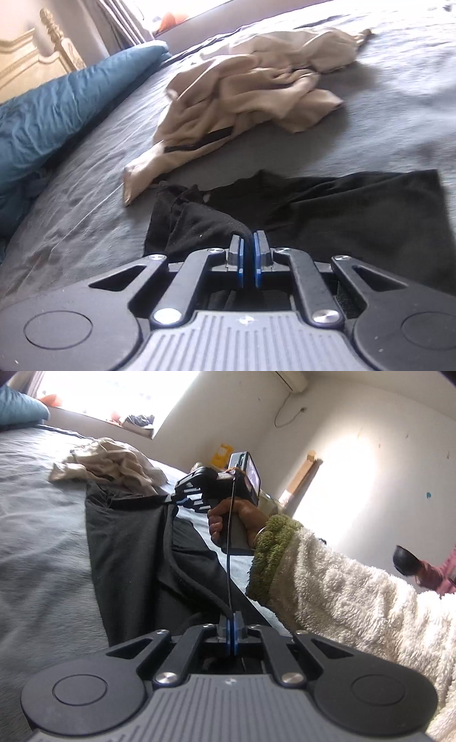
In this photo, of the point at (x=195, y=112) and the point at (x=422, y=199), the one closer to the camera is the point at (x=422, y=199).
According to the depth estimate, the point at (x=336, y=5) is 30.5 inches from the camera.
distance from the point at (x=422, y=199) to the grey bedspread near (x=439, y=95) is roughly 7.0 inches
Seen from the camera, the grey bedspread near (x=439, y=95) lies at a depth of 9.5 inches.
